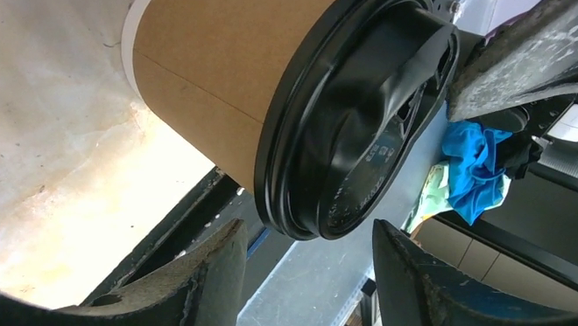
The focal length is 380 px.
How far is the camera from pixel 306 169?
0.331ft

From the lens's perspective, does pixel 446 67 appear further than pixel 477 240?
No

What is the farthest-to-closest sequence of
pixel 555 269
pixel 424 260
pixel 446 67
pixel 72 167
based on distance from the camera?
pixel 555 269, pixel 72 167, pixel 446 67, pixel 424 260

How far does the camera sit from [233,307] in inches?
4.67

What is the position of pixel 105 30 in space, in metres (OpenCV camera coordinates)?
(-0.066, -0.048, 0.142)

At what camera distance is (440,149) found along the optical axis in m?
0.738

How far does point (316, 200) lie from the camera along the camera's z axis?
10.3cm

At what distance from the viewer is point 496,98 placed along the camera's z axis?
0.082 metres

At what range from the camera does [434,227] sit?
14.321 ft

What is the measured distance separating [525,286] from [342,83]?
4893mm

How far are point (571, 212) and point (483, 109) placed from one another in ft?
16.601

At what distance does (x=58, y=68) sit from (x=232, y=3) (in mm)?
66

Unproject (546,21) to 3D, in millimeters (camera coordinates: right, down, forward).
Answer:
(48, -26, 68)

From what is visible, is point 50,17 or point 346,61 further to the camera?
point 50,17

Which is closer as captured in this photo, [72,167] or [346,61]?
[346,61]

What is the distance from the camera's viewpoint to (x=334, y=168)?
9.7 cm

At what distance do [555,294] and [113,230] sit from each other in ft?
16.124

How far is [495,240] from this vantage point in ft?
13.262

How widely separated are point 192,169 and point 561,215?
499.0 centimetres

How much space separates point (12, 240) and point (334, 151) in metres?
0.132

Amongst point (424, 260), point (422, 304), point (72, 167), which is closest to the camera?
point (422, 304)

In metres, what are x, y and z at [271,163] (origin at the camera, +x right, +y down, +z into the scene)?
(-0.004, 0.000, 0.103)

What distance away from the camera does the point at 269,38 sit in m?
0.102
